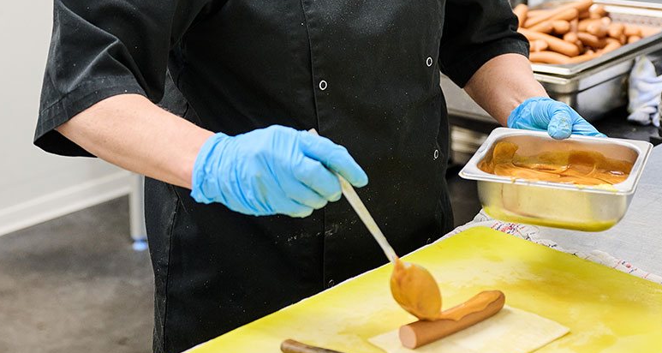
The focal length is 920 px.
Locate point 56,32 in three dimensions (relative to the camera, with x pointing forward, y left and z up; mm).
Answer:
(1295, 385, 203)

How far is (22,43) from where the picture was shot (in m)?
3.70

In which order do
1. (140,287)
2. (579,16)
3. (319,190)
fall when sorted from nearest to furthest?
(319,190) < (579,16) < (140,287)

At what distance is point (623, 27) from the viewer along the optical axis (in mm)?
2582

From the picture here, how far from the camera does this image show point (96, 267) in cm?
356

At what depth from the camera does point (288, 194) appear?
1.17 meters

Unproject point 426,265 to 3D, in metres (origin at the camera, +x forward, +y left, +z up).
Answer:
(1.44, -0.15, -0.14)

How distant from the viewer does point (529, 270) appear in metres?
1.43

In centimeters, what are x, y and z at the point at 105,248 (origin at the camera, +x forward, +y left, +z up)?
(372, 91, -29)

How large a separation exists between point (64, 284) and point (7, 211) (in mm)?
630

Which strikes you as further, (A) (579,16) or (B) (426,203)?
(A) (579,16)

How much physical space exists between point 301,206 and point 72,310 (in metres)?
2.26

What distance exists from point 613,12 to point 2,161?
8.03 ft

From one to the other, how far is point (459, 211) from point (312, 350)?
153 cm

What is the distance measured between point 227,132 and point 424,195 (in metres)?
0.37

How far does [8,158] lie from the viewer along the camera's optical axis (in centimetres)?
379

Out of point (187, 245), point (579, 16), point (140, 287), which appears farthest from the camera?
point (140, 287)

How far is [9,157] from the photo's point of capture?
3799mm

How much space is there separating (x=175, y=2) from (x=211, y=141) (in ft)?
0.73

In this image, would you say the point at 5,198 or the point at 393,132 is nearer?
the point at 393,132

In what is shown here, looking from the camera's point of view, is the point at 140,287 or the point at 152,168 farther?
the point at 140,287

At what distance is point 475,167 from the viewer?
139 centimetres

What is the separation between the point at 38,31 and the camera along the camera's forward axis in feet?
12.3
